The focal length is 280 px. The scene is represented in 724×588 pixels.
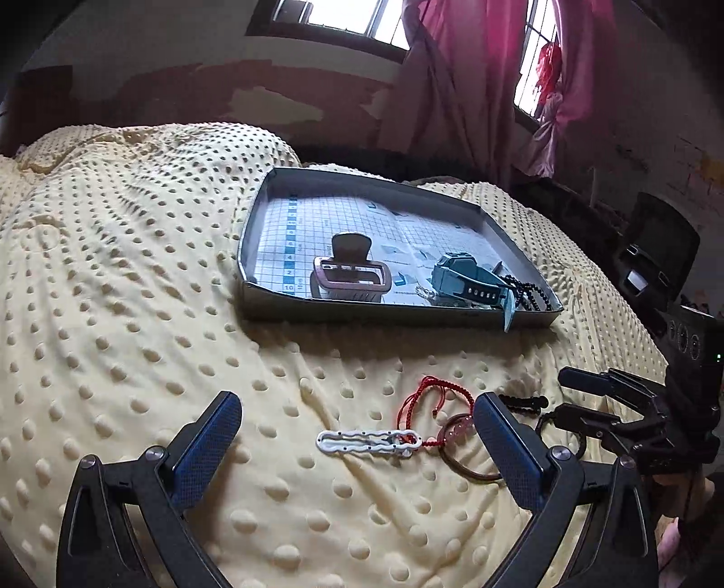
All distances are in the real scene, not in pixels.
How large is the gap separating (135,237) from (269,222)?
5.96 inches

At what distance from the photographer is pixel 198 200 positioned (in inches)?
9.44

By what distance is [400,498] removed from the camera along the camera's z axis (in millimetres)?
113

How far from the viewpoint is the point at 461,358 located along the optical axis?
21.0 centimetres

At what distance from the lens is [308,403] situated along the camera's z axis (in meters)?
0.15

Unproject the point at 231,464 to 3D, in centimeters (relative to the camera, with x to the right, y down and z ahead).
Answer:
(-5.2, 6.1, 9.5)

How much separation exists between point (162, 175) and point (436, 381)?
0.37 metres

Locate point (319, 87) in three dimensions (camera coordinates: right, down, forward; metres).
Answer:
(-0.147, -0.886, 0.805)

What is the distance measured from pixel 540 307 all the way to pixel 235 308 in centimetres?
33.5

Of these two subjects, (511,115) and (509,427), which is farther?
(511,115)

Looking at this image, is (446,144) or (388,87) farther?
(446,144)

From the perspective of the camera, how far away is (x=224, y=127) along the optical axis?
1.274 feet

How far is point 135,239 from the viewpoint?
162 millimetres

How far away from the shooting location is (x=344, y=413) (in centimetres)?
15.0

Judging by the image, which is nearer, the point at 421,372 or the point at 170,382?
the point at 170,382

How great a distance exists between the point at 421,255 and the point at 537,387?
193 millimetres

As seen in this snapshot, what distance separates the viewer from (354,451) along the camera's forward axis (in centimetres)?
13.0
